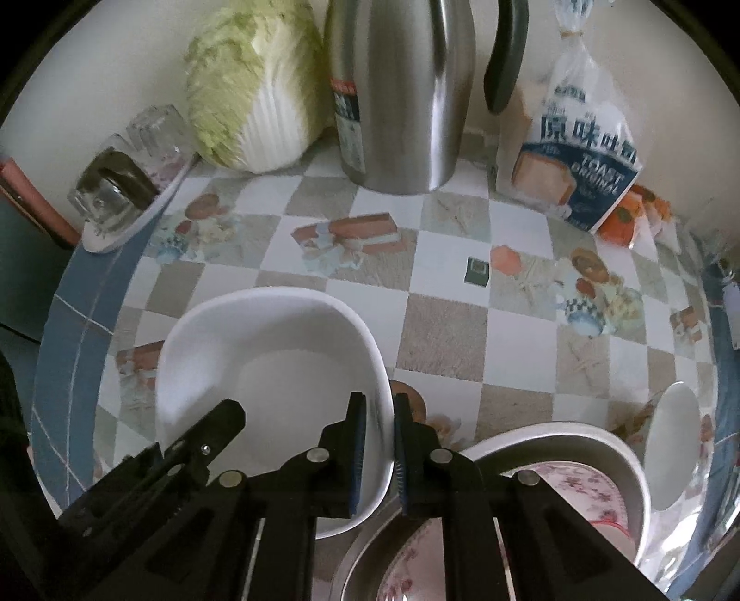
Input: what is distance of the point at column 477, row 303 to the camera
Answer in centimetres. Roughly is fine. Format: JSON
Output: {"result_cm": 22}
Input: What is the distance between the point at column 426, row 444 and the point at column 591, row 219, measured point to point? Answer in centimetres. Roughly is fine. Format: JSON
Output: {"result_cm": 29}
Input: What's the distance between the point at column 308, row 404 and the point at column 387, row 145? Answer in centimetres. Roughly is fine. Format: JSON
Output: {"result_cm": 21}
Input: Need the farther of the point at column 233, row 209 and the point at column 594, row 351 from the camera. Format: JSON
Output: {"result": "point at column 233, row 209"}
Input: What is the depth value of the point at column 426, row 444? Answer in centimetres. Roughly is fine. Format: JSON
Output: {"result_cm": 8}
